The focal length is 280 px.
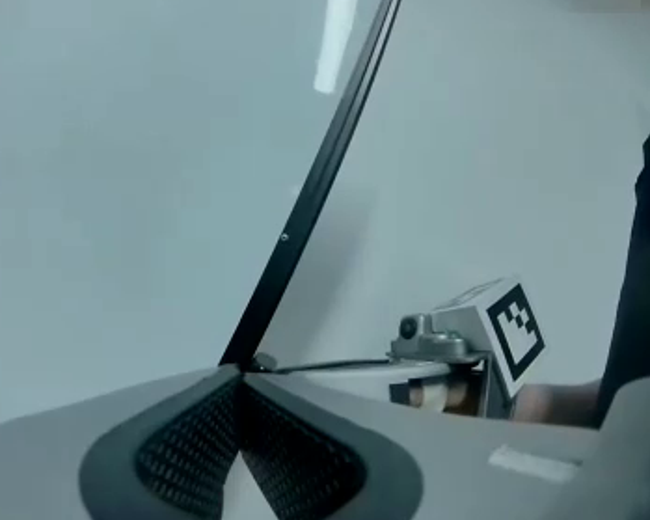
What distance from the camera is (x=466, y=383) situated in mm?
190

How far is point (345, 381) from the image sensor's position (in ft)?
0.565

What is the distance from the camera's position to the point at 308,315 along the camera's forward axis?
0.607 meters

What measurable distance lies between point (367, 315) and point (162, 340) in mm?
468

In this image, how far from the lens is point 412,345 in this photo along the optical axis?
0.762ft

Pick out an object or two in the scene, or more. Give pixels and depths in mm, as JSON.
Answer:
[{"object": "big white whiteboard", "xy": [110, 172], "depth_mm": 514}]

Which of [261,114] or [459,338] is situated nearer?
[459,338]

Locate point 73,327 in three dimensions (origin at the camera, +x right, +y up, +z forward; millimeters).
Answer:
(-616, -191, 519)

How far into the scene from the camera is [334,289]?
61.7cm

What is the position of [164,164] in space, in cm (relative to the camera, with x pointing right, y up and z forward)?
(-36.5, 22.4, 55.6)

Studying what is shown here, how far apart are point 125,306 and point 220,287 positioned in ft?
0.827

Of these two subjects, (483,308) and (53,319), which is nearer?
(483,308)

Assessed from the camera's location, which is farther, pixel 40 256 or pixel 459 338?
pixel 40 256

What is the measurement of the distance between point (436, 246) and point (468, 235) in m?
0.085

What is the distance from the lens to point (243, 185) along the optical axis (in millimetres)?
614

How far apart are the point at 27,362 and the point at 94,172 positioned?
0.583 metres

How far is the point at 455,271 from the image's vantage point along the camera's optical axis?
641mm

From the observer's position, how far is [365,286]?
0.623m
